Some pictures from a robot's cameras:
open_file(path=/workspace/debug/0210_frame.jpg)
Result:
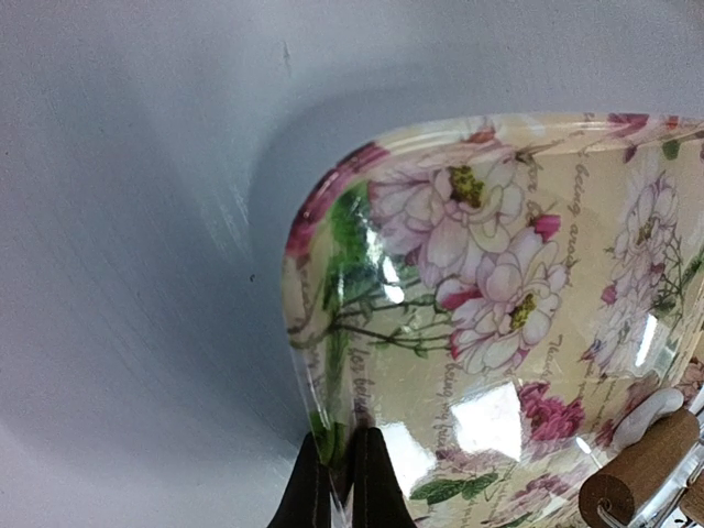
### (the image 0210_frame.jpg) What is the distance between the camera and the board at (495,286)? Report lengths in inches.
Maybe 3.1 inches.

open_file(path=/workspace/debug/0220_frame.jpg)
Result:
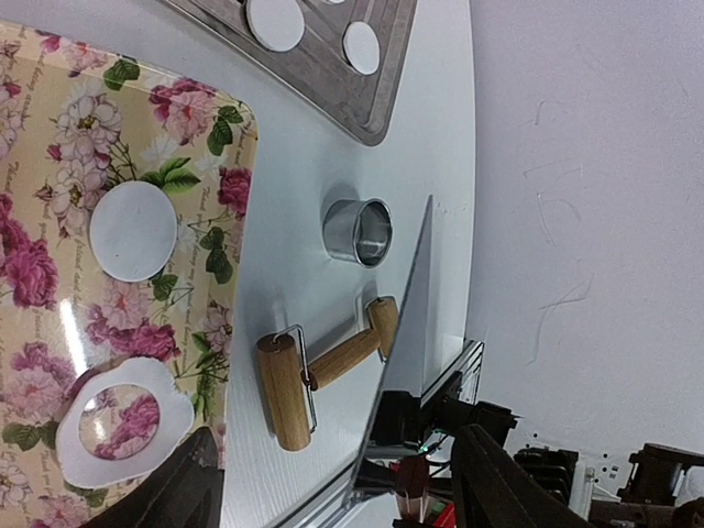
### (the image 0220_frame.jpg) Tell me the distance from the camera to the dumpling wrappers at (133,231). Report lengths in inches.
It's 7.3 inches away.

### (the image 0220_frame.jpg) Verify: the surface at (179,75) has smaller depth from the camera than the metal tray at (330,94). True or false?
true

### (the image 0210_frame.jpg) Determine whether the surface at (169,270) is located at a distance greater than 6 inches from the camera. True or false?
false

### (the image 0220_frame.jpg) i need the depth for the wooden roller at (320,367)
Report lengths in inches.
Maybe 12.3 inches.

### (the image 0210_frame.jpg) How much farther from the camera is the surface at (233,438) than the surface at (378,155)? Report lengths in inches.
Around 0.9 inches, I think.

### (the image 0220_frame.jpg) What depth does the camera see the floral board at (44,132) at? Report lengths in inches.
Depth: 5.4 inches.

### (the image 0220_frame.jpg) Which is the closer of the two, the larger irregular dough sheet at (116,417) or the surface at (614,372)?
The larger irregular dough sheet at (116,417), it seems.

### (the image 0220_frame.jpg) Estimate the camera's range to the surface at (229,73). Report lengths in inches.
Looks like 8.8 inches.

